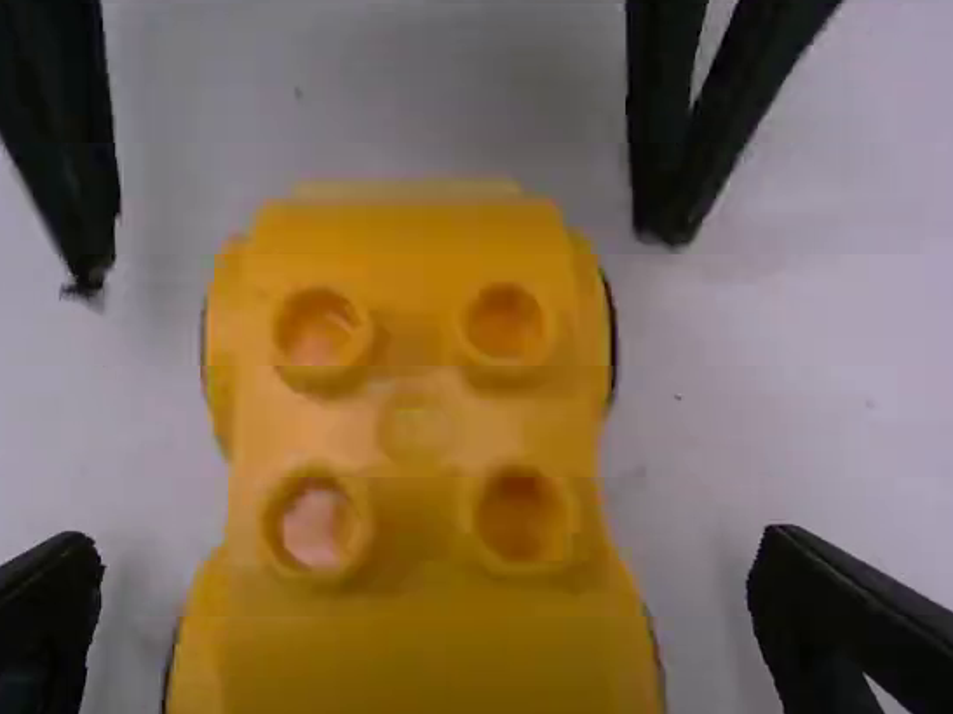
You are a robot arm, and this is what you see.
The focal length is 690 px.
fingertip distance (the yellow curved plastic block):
33 mm
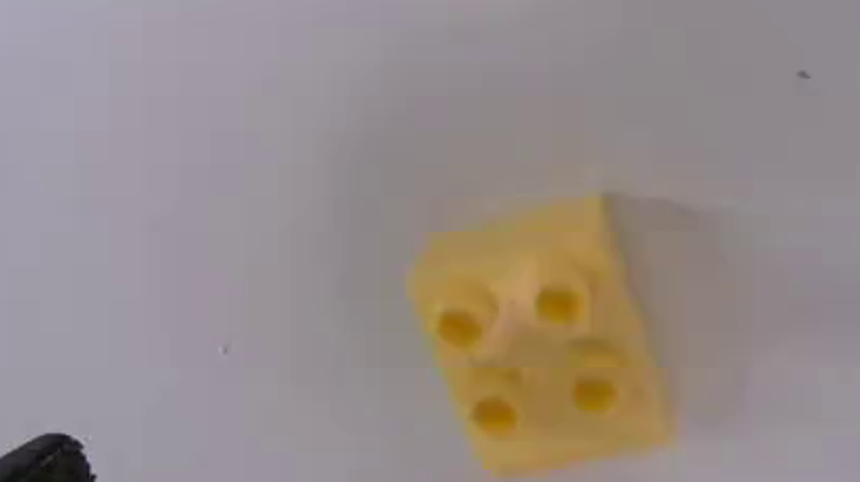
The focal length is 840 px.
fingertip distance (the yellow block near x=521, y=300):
38 mm
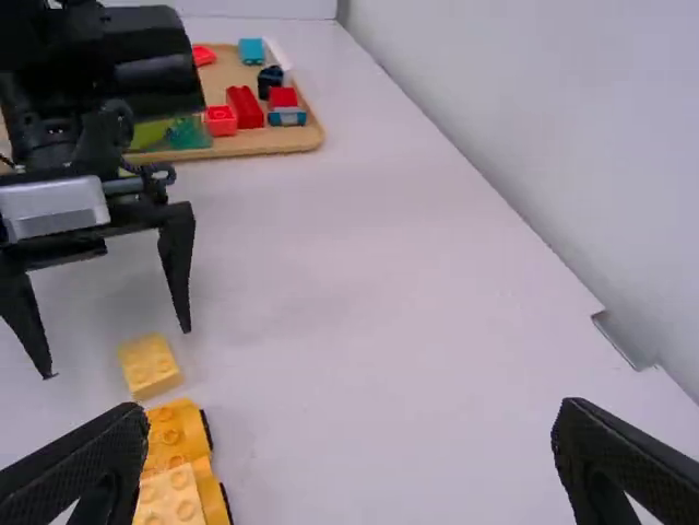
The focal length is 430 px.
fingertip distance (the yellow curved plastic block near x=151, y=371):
238 mm
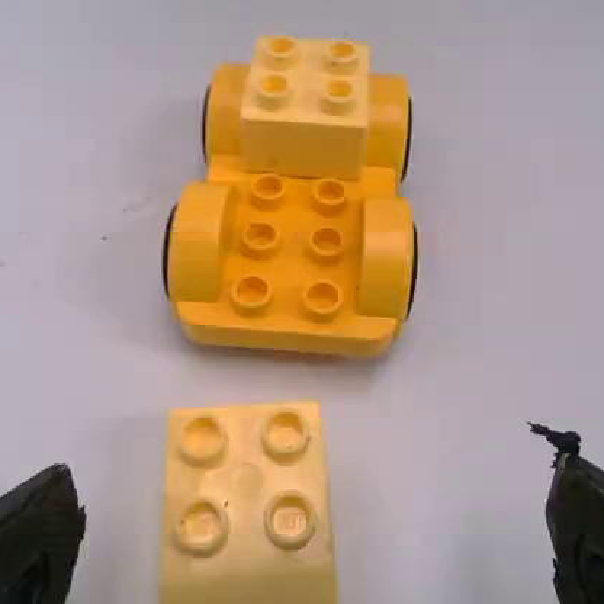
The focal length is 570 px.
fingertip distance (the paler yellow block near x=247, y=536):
19 mm
